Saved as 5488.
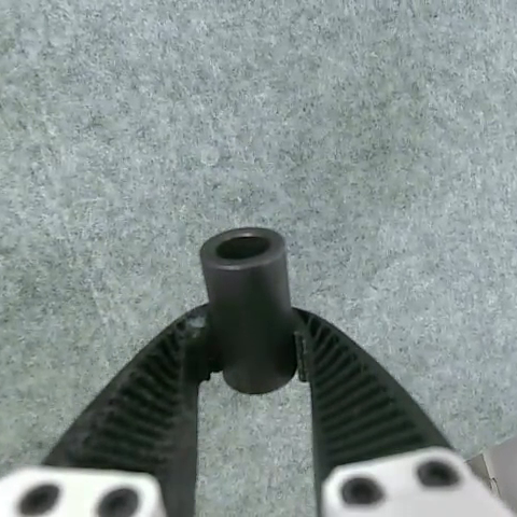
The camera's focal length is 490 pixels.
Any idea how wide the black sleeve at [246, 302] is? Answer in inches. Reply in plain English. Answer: Around 0.8 in across.
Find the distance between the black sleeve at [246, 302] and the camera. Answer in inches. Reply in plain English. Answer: Roughly 4.5 in.
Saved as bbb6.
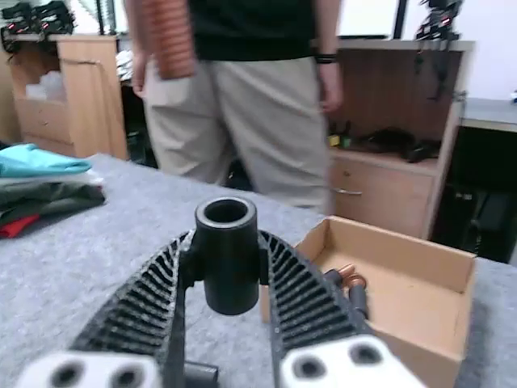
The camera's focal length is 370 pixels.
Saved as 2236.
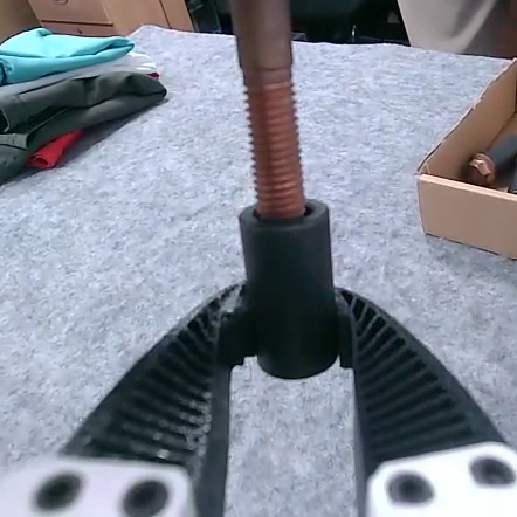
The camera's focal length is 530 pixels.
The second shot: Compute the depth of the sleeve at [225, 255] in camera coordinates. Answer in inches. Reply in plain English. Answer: Close to 4.6 in.
